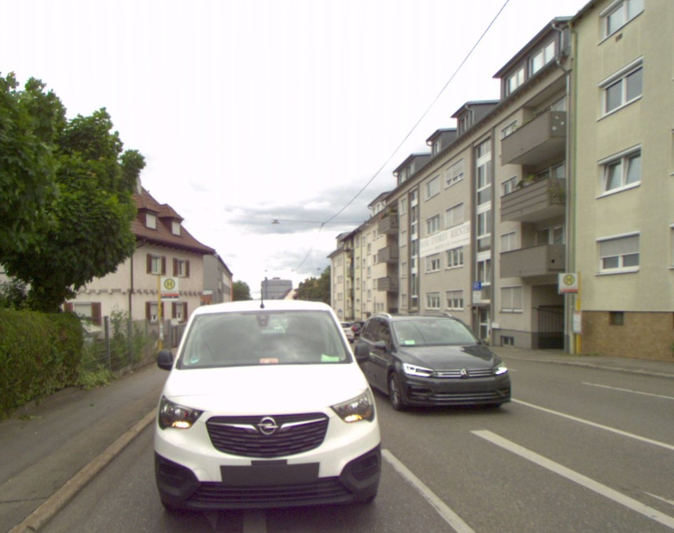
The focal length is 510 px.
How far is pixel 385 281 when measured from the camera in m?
49.0

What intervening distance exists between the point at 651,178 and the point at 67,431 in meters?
19.0

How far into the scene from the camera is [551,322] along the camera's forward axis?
83.9ft

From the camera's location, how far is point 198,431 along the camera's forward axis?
336cm

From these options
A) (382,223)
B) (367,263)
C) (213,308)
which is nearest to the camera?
(382,223)

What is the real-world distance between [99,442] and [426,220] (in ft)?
119

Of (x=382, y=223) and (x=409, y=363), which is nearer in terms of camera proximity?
(x=409, y=363)

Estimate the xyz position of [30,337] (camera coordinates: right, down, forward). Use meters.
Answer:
(-4.99, 1.13, 7.62)

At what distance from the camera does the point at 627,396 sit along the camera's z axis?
1132 centimetres

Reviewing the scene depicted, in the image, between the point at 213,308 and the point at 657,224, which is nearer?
the point at 657,224

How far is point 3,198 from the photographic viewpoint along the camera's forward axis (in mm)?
5652

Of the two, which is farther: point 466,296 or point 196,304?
point 196,304

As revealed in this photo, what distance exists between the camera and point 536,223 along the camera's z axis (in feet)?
87.9

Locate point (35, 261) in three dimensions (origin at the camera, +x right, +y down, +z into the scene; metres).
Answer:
(-5.39, -0.09, 8.52)

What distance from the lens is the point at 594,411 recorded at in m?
9.39

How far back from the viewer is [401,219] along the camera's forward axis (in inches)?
1879

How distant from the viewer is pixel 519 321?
26.7 meters

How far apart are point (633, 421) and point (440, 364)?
3.04 m

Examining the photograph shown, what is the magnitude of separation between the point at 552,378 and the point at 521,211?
1193cm

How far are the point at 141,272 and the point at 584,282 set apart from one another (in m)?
22.2

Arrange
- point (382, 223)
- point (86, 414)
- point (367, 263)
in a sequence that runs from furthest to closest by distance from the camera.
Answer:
point (367, 263)
point (382, 223)
point (86, 414)

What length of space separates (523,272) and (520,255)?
33.5 inches

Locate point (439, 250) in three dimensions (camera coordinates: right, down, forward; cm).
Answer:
(686, -95, 3817)
